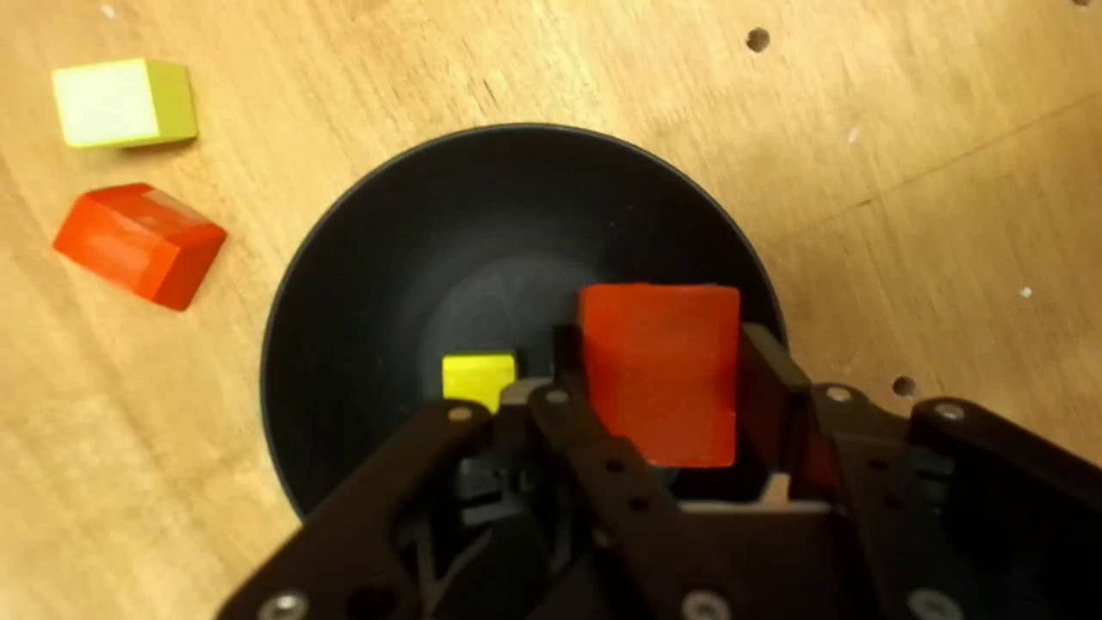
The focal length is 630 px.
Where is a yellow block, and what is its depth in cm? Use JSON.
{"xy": [124, 100], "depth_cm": 22.8}
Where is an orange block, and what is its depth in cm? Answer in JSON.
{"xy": [135, 235], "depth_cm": 23.0}
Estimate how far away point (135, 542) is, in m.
0.275
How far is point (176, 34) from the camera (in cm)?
25.5
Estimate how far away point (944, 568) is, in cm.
7.3
